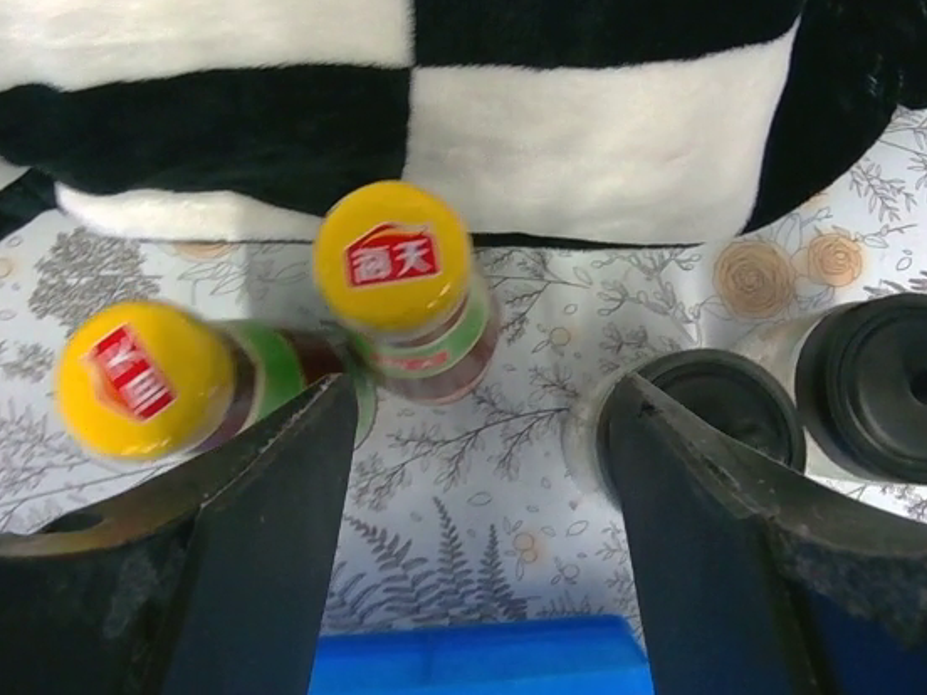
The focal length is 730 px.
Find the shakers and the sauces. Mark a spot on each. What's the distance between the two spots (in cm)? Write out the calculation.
Shakers: pixel (907, 386), depth ≈ 22.5 cm
Sauces: pixel (395, 266), depth ≈ 14.8 cm
Difference across the image ≈ 15.4 cm
Depth difference = 22.5 - 14.8 = 7.7 cm
Straight-line distance = √(difference across the image² + depth difference²) = √(15.4² + 7.7²) = 17.2 cm
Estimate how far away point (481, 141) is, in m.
0.237
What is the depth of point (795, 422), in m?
0.223
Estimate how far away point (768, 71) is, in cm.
24.0
